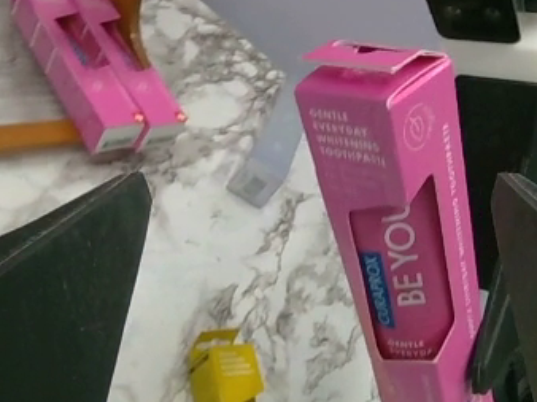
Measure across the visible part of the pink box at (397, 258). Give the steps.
True size ≈ 4.3 cm
Opposite edges: (344, 265), (472, 249)
Size in pixels = √((472 - 344)² + (265 - 249)²) = 129 px
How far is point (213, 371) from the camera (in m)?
0.408
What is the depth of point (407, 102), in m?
0.172
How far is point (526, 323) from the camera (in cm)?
12.4
